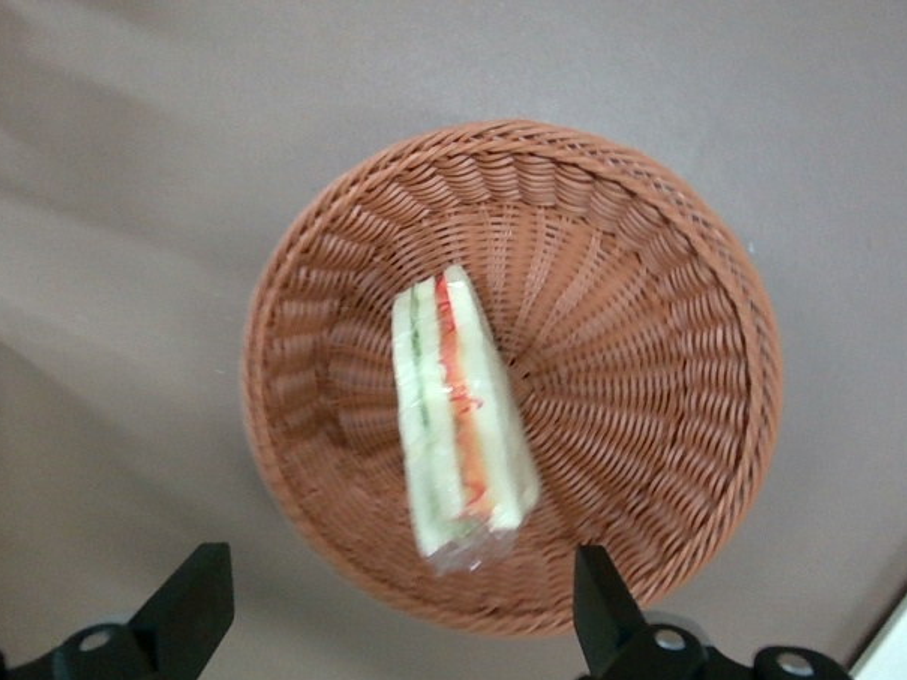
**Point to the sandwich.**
(x=456, y=420)

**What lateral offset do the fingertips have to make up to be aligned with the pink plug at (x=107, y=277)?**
no pink plug visible

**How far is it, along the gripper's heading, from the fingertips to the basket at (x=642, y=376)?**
7.1 inches

